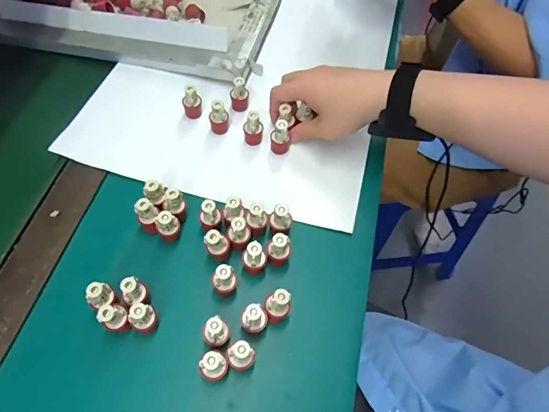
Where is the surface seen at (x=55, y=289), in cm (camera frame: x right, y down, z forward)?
(-20.4, 7.8, 35.6)

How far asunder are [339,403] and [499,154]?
0.258 metres

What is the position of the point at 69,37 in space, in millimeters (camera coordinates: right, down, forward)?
(-289, -238, 540)

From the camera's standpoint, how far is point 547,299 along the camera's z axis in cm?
112.1

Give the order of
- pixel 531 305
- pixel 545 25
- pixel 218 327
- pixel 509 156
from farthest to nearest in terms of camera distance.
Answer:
pixel 531 305 > pixel 545 25 > pixel 509 156 > pixel 218 327

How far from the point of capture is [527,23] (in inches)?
19.16

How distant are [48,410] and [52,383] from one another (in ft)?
0.069

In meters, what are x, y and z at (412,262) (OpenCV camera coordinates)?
(0.358, 0.147, 1.059)

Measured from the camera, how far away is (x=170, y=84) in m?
0.499

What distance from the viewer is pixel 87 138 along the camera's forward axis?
454 millimetres

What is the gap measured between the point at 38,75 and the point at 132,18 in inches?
6.14

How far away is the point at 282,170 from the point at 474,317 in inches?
38.10

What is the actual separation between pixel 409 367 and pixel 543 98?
289 millimetres

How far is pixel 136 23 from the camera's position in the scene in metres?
0.527

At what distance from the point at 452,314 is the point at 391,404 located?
85.8 cm

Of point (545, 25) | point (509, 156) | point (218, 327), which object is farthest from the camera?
point (545, 25)

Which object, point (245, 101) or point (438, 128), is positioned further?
point (245, 101)

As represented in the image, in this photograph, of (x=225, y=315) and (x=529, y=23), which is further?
(x=529, y=23)

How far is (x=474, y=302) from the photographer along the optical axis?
45.74 inches

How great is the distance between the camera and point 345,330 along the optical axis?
0.371m

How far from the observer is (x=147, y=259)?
39.6 cm

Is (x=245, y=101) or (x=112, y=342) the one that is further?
(x=245, y=101)

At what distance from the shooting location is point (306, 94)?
0.429 metres
